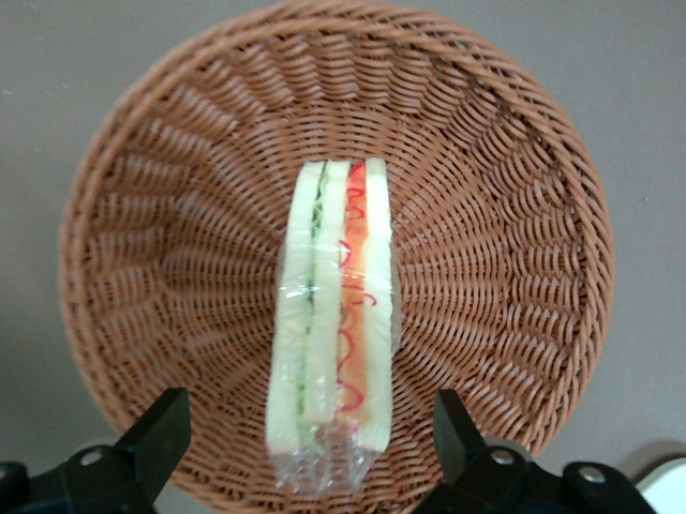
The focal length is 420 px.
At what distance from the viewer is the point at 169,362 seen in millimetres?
261

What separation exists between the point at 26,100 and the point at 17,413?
0.682ft

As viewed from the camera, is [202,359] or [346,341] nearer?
[346,341]

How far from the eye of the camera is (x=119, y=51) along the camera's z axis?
24.7cm

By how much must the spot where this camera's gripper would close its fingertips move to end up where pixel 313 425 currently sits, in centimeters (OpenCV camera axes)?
(0.0, 0.8, -1.0)

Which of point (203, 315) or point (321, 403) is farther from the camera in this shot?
point (203, 315)

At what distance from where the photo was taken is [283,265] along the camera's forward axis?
0.635 ft

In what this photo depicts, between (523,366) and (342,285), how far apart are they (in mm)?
139

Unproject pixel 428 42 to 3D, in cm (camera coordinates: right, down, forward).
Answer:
(3.9, -10.4, 19.4)

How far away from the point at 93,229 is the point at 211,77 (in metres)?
0.101

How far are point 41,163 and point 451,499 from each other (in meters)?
0.295

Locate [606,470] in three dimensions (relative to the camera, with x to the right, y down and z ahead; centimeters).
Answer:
(6.0, 4.8, 9.6)

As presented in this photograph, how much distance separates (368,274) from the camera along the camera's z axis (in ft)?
0.619

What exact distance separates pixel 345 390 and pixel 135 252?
0.159 m

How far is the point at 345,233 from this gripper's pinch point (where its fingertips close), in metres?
0.076

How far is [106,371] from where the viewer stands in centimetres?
22.9

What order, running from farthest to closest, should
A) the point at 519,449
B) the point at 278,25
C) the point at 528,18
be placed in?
the point at 528,18 > the point at 278,25 > the point at 519,449

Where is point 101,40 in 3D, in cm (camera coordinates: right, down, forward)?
(-14.6, -13.3, 24.6)

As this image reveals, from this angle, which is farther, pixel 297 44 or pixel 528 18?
pixel 528 18

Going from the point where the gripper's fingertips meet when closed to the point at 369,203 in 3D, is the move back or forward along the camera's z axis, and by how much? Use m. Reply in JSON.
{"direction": "forward", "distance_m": 0.047}

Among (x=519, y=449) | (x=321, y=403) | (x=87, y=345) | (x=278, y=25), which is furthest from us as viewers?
(x=87, y=345)

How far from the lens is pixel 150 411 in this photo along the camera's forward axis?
0.422 ft

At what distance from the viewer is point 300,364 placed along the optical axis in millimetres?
163

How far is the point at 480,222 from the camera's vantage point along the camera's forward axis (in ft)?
0.832

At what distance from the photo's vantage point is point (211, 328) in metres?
0.267

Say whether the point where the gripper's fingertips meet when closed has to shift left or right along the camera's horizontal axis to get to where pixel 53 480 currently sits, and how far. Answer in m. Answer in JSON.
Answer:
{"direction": "left", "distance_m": 0.059}

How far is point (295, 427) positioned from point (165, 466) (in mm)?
45
